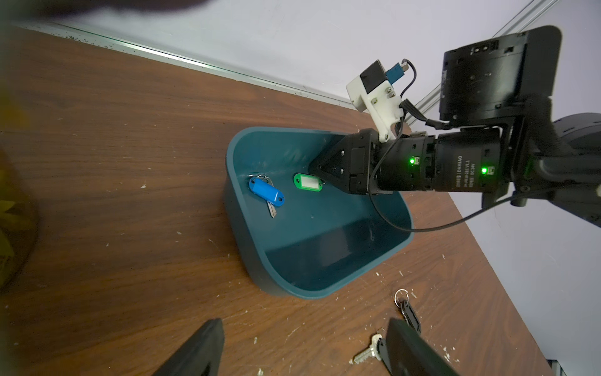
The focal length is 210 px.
Query: Please tell me the depth of the spot at 221,305 as seen from the camera.
Result: The depth is 19.2cm.
Query: When you look at this photo, can you tell me which of the two, the spot at 197,338 or the spot at 163,350, is positioned farther away from the camera that took it?
Result: The spot at 163,350.
Query: Which is farther out, the spot at 275,165 or the spot at 233,75?
Result: The spot at 233,75 is the more distant one.
Query: Tell me the distance from the viewpoint to the spot at 277,353.
Result: Approximately 20.0cm.
Query: Straight-line distance, the spot at 277,353 to the spot at 163,350?
Result: They're about 9.6cm apart.
